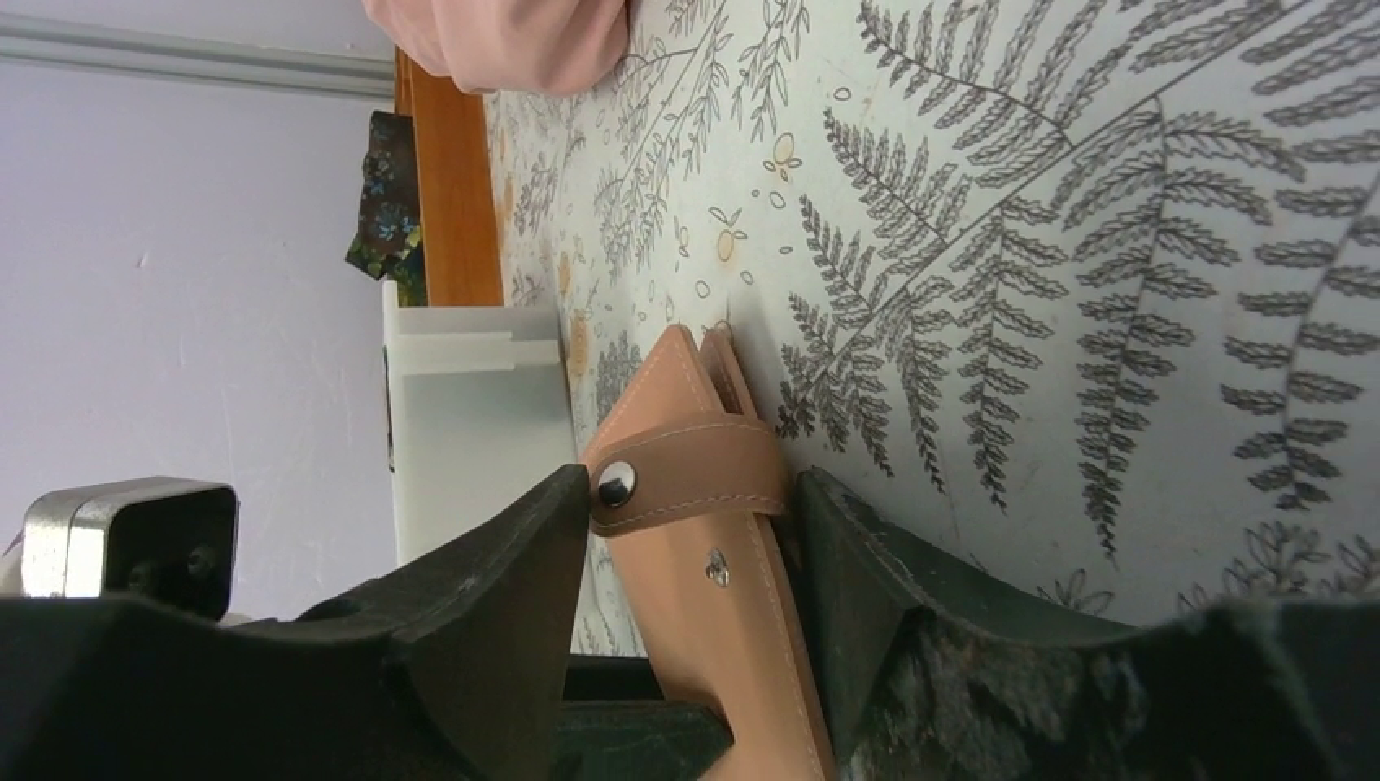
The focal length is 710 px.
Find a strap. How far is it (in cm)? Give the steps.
Position in the image: (707, 462)
Opposite edges: (679, 419), (692, 516)
Apparent span = sqrt((692 - 679)**2 + (516 - 419)**2) = 98 px
True span ~ 2.1 cm
Distance from the camera = focal length * true span / apparent span = 710 * 2.1 / 98 = 15.2 cm
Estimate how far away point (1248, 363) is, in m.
0.076
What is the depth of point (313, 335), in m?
0.680
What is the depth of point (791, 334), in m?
0.158
